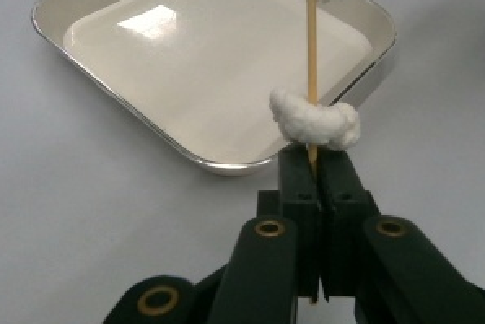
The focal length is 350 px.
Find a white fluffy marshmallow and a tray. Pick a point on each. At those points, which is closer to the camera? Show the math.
White fluffy marshmallow: pixel (324, 126), depth ≈ 7.8 cm
Tray: pixel (178, 26), depth ≈ 20.1 cm
Depths: 7.8 < 20.1
Closer to the camera: white fluffy marshmallow
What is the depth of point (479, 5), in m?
0.262
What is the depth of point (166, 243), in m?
0.133
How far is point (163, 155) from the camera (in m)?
0.155
